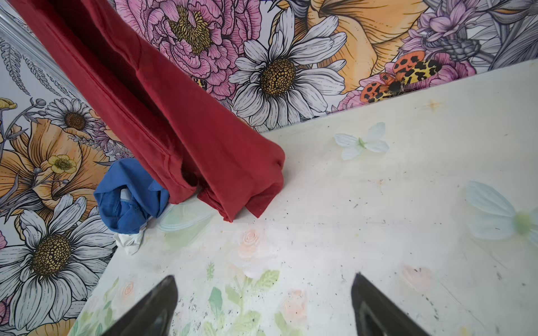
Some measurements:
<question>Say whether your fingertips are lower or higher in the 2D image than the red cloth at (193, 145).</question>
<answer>Lower</answer>
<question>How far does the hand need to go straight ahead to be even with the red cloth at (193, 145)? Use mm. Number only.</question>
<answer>190</answer>
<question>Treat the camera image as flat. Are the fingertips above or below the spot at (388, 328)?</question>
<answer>Above</answer>
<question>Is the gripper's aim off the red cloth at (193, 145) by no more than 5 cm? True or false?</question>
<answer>False</answer>
